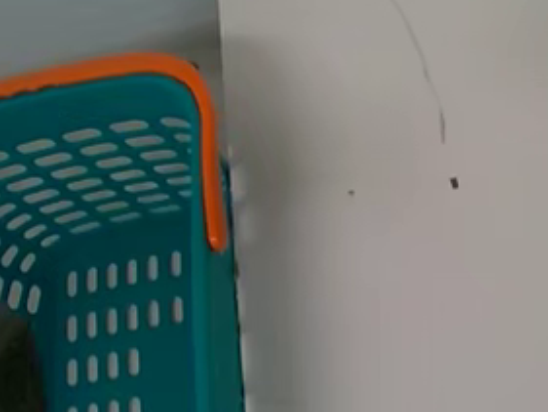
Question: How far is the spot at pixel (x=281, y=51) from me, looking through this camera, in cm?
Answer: The spot at pixel (x=281, y=51) sits about 46.8 centimeters away.

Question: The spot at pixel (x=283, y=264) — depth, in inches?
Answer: Looks like 16.6 inches.

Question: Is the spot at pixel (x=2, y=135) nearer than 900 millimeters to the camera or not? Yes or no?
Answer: Yes.

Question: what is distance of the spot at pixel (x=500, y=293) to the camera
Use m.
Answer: The depth is 0.375 meters.

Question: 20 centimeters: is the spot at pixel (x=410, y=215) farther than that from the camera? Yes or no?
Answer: Yes.

